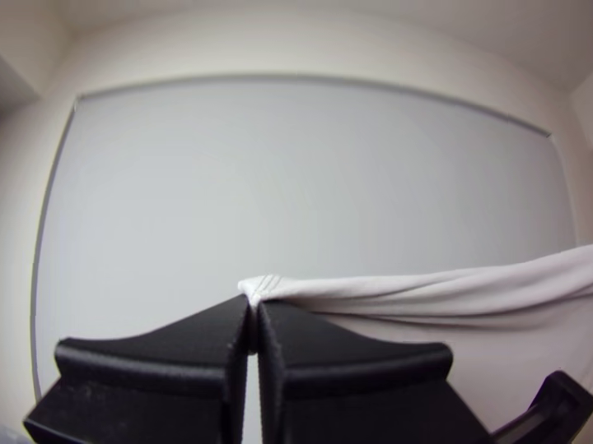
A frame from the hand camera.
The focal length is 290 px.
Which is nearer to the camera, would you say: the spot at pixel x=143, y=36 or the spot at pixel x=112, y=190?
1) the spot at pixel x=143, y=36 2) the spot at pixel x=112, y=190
2) the spot at pixel x=112, y=190
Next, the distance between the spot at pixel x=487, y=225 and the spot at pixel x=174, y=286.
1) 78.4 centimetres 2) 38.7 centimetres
1) 78.4 centimetres
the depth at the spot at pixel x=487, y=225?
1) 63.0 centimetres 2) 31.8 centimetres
1) 63.0 centimetres
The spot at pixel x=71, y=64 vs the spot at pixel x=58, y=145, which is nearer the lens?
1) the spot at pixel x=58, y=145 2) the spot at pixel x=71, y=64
1) the spot at pixel x=58, y=145
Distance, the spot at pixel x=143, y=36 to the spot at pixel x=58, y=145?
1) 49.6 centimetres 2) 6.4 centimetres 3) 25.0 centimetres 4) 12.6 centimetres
1) 49.6 centimetres
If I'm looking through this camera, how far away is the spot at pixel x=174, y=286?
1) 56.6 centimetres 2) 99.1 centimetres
1) 56.6 centimetres
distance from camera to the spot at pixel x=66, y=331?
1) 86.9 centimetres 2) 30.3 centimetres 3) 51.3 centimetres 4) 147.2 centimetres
3) 51.3 centimetres
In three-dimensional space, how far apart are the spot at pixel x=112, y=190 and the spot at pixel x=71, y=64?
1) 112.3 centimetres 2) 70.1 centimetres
2) 70.1 centimetres
